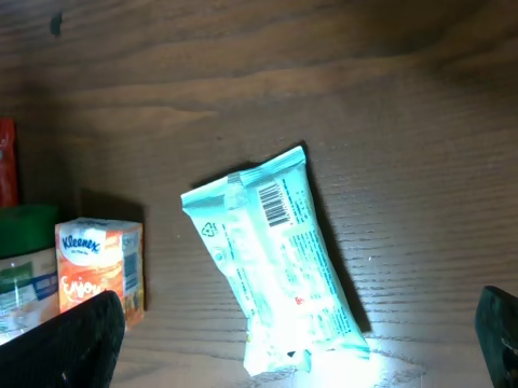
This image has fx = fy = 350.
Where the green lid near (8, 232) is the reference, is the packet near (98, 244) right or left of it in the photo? right
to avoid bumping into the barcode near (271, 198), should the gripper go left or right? right
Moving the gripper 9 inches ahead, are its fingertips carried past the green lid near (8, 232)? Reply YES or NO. YES
